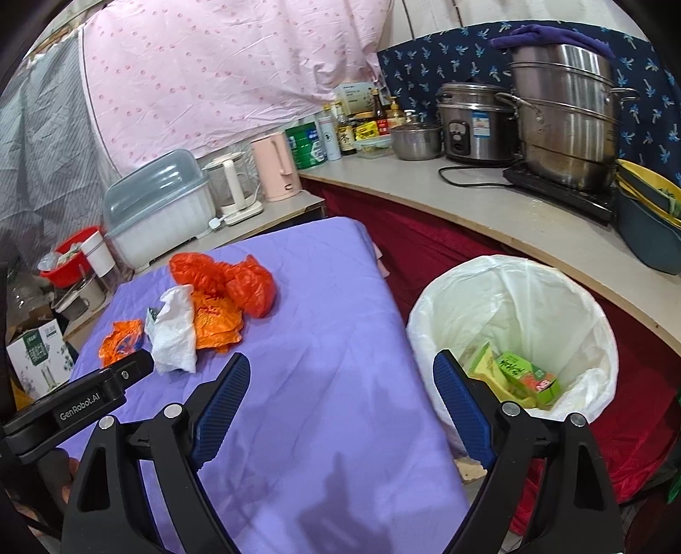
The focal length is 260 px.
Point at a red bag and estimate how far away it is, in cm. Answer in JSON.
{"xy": [251, 289], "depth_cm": 33.7}
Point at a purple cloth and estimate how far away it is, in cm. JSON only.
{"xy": [334, 457], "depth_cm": 20.1}
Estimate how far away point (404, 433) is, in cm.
20.9
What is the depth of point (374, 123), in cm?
96.2
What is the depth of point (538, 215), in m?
0.382
